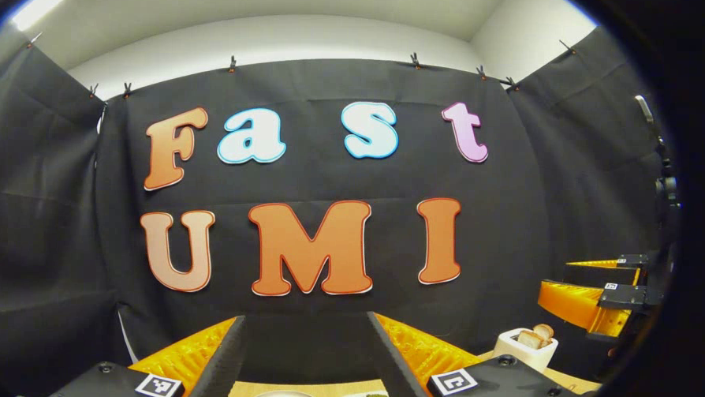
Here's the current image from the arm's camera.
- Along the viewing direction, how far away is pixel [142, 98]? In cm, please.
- 79.8 cm.
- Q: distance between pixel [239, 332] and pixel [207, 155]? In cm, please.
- 82.4 cm.
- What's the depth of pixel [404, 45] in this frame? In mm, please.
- 1220 mm.
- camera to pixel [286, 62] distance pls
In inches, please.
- 34.5 in.
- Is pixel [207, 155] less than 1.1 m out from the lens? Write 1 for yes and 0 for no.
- 1
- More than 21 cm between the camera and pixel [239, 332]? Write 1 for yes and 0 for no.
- 0
